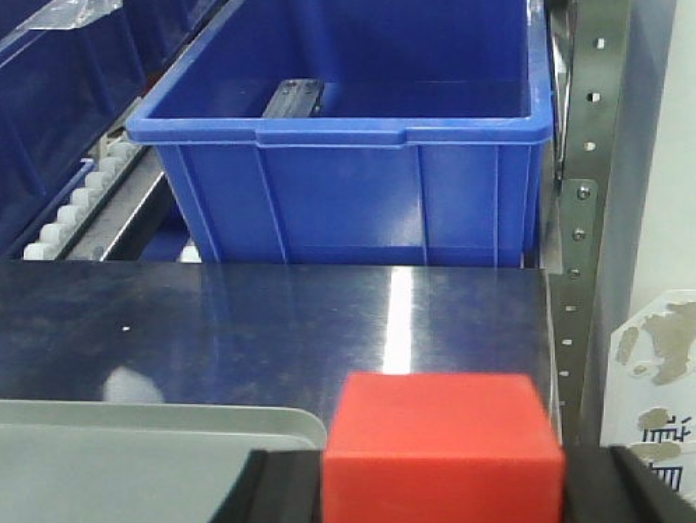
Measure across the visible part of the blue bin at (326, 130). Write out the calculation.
Physical size ≈ 34.1 cm
Edges: (129, 130), (551, 130)
Apparent size = 551 - 129 = 422 px
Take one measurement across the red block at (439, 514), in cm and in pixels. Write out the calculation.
Physical size ≈ 3.3 cm
Edges: (324, 513), (558, 517)
Apparent size = √((558 - 324)² + (517 - 513)²) = 234 px
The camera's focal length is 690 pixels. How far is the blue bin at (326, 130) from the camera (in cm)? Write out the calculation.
Distance from the camera = focal length · physical size / apparent size = 690 · 34.1 / 422 = 55.8 cm
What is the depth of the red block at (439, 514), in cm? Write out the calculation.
Distance from the camera = focal length · physical size / apparent size = 690 · 3.3 / 234 = 9.7 cm
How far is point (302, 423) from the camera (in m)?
0.450
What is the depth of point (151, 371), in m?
0.523
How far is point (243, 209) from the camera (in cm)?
62.3
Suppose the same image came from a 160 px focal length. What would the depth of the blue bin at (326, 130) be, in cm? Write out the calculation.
Distance from the camera = focal length · physical size / apparent size = 160 · 34.1 / 422 = 12.9 cm
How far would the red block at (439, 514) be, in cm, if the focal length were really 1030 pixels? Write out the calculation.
Distance from the camera = focal length · physical size / apparent size = 1030 · 3.3 / 234 = 14.5 cm
